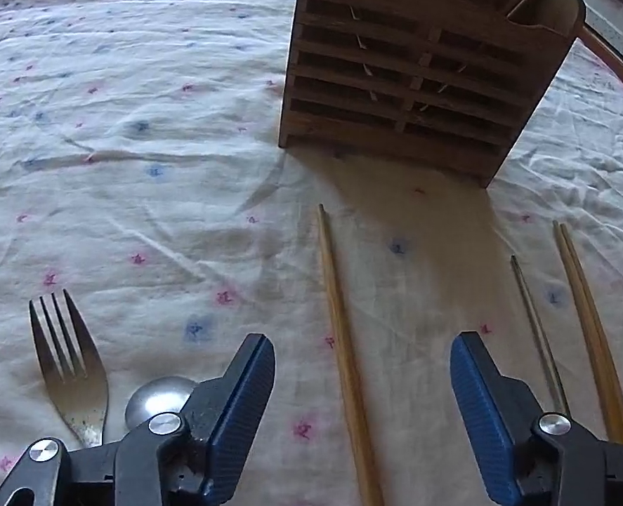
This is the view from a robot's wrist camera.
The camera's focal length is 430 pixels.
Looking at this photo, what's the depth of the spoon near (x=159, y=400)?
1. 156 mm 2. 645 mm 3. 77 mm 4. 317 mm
1.
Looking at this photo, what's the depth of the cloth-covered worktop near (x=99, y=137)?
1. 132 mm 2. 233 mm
2.
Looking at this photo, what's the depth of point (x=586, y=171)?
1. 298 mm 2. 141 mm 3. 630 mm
1.
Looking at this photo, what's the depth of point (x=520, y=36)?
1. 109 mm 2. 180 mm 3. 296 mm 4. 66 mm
2.
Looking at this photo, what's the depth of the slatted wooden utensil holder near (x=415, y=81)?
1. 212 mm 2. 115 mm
1.
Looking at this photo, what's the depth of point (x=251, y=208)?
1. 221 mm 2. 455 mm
1.
